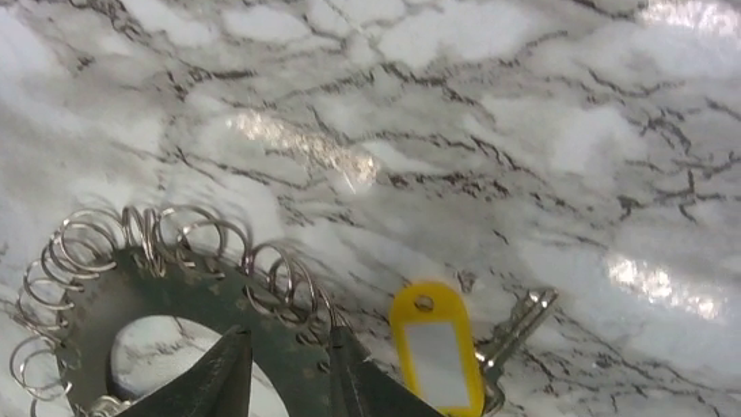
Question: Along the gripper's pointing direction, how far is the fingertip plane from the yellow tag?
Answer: 0.6 centimeters

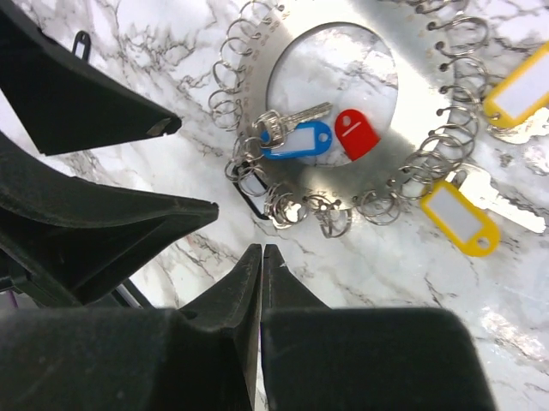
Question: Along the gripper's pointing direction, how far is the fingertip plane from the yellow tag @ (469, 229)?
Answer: 2.1 centimeters

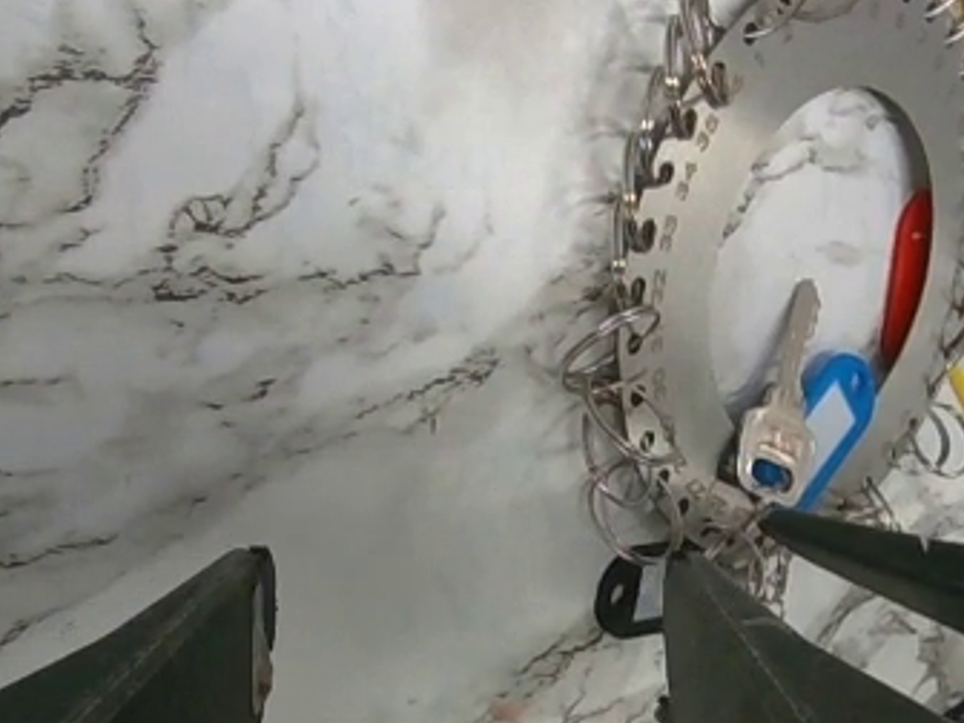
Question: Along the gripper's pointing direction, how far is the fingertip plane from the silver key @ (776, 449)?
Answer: 8.3 centimeters

